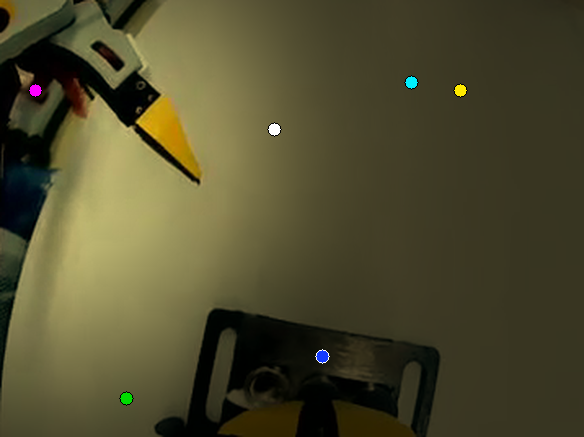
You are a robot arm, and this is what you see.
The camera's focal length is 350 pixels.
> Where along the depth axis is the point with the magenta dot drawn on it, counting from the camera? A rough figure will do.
1124 mm
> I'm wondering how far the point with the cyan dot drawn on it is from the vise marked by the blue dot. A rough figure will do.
223 mm
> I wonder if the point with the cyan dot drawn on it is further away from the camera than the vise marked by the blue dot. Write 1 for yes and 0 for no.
1
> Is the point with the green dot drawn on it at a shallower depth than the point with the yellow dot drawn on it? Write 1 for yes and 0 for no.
1
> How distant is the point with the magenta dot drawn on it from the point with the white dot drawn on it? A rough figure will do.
1500 mm
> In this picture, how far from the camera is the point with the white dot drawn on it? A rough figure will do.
248 mm
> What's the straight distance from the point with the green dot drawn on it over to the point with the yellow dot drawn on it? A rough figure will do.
342 mm
